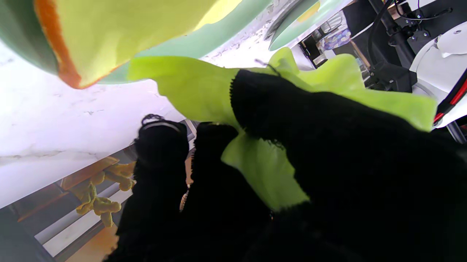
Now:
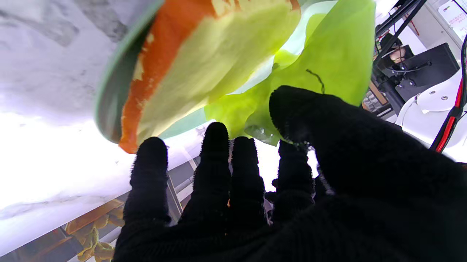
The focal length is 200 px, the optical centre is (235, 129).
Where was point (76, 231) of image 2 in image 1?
[72, 187]
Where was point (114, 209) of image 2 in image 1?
[109, 166]
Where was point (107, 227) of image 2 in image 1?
[104, 183]
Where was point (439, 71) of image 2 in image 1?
[459, 19]
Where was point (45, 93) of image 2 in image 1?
out of view
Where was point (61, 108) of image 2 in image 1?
out of view
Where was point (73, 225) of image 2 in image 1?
[68, 181]
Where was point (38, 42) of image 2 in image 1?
out of view
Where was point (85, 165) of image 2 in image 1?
[47, 112]
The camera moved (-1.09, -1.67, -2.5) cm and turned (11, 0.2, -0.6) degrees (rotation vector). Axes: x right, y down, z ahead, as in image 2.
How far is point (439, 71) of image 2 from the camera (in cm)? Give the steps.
Same point in image 1: (459, 19)
Lens distortion: too large to triangulate
Depth by eye ~ 75.9 cm
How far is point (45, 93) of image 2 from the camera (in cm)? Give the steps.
Same point in image 1: out of view, so can't triangulate
Depth by eye ~ 8.7 cm
